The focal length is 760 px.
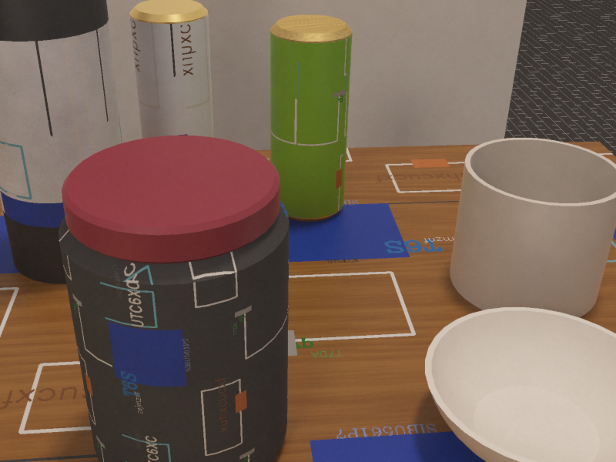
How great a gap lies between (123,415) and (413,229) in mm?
282

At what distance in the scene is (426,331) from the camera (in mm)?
430

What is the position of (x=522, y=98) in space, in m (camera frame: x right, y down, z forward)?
(0.758, -0.467, 2.674)

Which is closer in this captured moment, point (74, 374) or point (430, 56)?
point (74, 374)

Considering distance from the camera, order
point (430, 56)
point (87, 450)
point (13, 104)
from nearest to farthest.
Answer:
point (87, 450)
point (13, 104)
point (430, 56)

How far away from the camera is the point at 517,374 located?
38.8cm

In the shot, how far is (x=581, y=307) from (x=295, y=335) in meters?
0.168

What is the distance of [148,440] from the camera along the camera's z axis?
0.989 ft

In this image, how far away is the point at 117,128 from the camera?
0.449m

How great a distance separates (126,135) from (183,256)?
65.1 cm

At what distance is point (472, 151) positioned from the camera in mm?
457

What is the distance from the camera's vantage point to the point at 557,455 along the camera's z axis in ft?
1.135

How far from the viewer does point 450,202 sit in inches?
22.27

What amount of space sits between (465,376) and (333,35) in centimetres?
22.5

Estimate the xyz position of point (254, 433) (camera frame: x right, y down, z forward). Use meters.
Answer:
(-0.022, 0.085, 0.316)

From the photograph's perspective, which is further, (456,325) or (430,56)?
(430,56)

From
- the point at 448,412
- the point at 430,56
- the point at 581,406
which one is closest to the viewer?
the point at 448,412

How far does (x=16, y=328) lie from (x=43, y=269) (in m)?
0.046

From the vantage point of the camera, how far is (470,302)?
45.4 cm

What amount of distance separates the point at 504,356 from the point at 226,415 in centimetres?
16.1

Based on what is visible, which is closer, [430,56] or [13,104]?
[13,104]

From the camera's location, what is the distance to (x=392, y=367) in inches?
15.83

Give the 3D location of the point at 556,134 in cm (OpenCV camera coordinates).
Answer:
(78.9, -30.7, 240.3)
